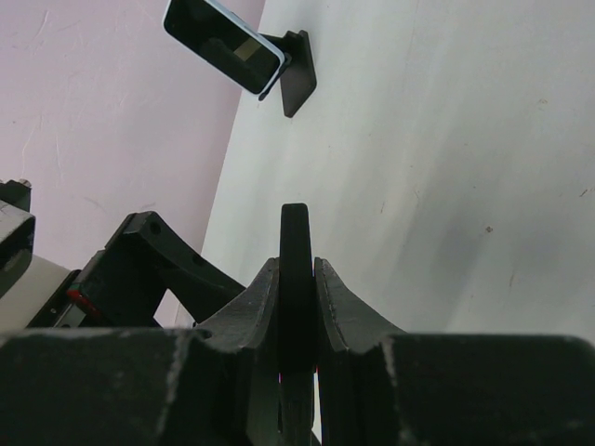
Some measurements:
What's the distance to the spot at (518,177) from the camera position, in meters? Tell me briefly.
The depth of the spot at (518,177) is 0.231 meters.
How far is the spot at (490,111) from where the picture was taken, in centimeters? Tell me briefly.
The spot at (490,111) sits 25.5 centimeters from the camera.
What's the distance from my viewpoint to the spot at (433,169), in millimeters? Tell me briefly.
The depth of the spot at (433,169) is 289 millimeters.
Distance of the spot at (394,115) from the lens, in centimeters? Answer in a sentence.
The range from the camera to the spot at (394,115) is 33.7 centimeters.
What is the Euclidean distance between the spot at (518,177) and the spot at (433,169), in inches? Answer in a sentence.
The actual distance between the spot at (518,177) and the spot at (433,169) is close to 2.7 inches.
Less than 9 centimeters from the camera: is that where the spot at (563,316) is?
No
